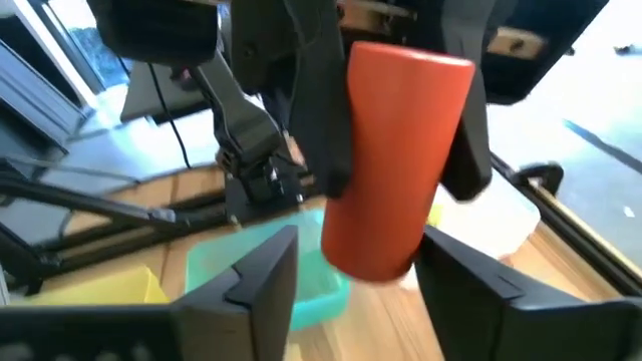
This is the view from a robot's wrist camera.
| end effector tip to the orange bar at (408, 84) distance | 5.7 centimetres |
